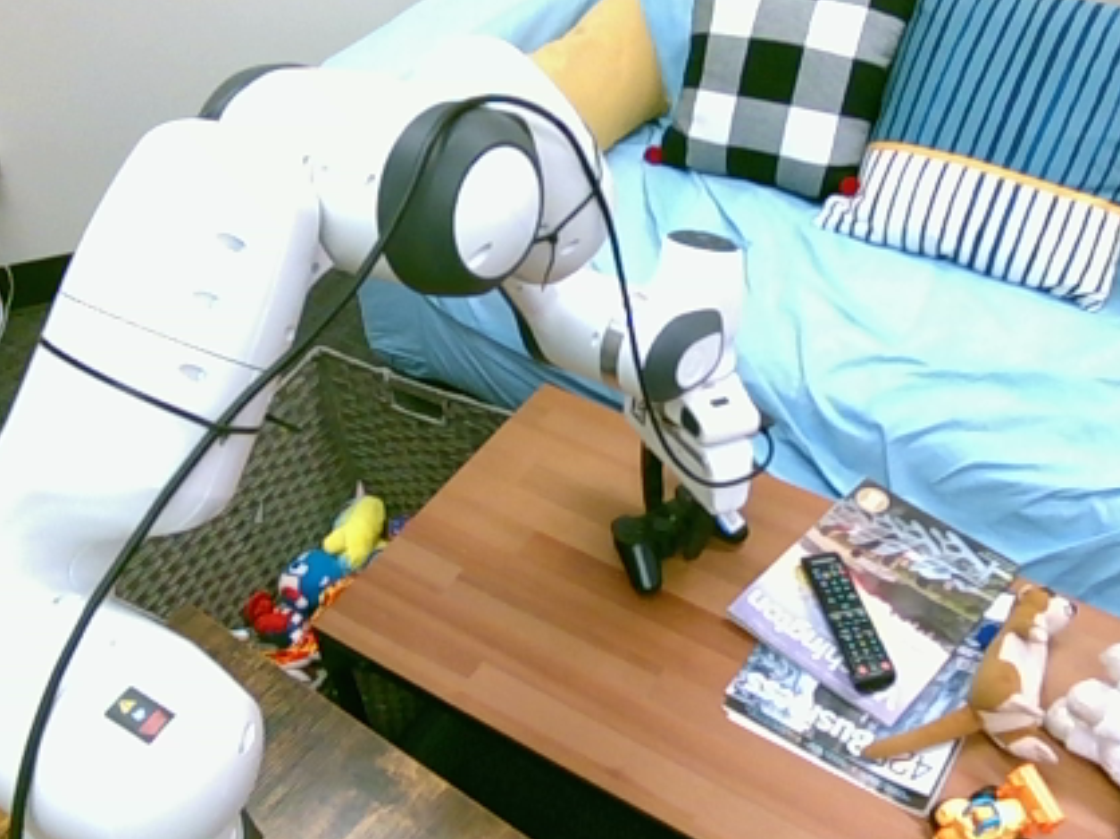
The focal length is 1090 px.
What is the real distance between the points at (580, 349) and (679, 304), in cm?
9.8
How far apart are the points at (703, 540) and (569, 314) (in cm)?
31.6
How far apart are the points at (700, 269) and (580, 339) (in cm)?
12.6
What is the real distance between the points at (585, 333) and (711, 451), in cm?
17.6
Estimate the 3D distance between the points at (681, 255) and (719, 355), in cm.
9.6
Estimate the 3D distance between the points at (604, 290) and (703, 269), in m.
0.091
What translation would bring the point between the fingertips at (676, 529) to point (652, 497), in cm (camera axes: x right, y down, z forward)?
-2.6, -3.6, 1.4
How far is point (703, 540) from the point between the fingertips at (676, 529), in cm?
5.5
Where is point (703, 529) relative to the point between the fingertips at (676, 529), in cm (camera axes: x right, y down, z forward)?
2.4, -0.2, -6.3
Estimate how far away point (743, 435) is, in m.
1.070
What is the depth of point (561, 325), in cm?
98.8
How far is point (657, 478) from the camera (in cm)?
122.3
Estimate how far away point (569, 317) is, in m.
0.986
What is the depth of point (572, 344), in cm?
98.9
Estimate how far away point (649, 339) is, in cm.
95.2
